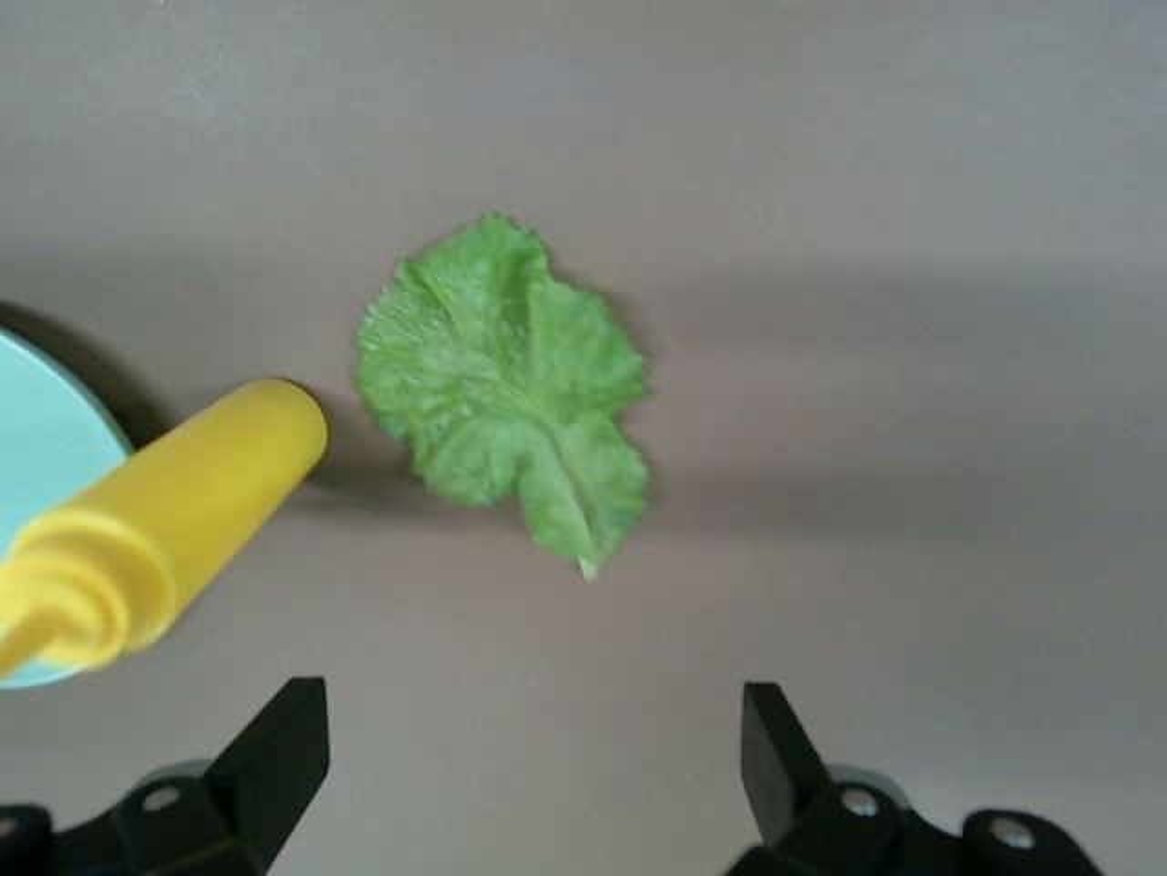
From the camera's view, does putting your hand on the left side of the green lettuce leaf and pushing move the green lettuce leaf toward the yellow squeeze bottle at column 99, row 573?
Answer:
No.
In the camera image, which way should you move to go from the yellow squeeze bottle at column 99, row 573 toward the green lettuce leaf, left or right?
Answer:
Right.
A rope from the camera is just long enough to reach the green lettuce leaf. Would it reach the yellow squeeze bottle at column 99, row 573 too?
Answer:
Yes.
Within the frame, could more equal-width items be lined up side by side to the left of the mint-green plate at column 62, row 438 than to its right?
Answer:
No.
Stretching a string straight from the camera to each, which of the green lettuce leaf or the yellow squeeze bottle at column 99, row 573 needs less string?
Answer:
The yellow squeeze bottle.
